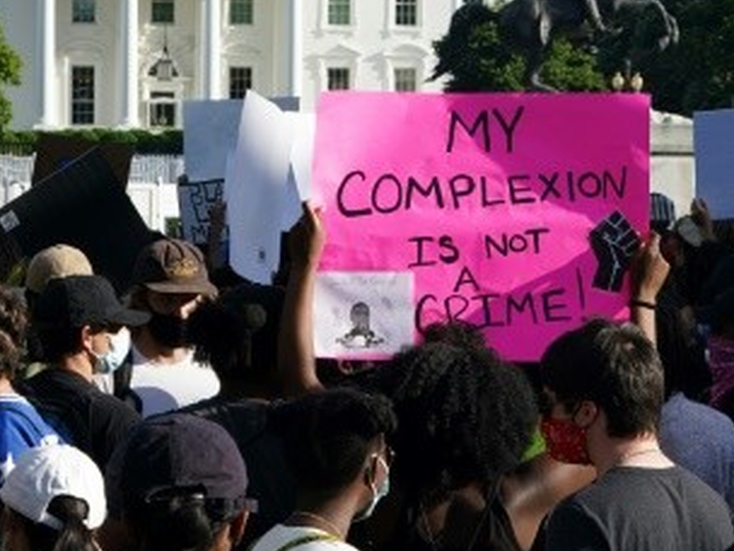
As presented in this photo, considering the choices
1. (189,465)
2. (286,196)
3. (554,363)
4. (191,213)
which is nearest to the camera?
(189,465)

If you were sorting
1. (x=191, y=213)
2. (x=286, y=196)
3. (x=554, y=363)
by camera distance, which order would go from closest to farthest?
1. (x=554, y=363)
2. (x=286, y=196)
3. (x=191, y=213)

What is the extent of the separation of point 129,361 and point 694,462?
2.03 metres

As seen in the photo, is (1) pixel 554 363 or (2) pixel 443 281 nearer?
(1) pixel 554 363

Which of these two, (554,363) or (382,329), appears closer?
(554,363)

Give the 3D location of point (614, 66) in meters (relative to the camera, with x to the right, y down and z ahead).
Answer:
(5.90, -4.98, 75.11)

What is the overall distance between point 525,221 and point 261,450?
1.89 m

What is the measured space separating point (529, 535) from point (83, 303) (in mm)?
1445

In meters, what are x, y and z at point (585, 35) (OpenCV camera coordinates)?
(2.75, -3.03, 39.74)

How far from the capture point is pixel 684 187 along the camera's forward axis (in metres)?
34.1

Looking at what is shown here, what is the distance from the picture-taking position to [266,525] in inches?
242

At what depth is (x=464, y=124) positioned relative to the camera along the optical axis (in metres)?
7.87

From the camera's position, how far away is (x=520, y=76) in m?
65.1

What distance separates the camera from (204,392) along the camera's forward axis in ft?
23.8

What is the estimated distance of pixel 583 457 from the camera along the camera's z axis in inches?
221

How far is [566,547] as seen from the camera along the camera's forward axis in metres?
5.12

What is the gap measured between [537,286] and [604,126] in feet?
1.55

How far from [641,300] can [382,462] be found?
6.60 ft

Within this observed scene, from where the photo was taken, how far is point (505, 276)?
777 centimetres

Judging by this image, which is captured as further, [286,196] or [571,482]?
[286,196]

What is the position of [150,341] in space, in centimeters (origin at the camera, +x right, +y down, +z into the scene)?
(-51, 16, 750)

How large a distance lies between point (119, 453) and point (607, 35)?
35844mm

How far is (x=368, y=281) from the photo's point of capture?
7484mm
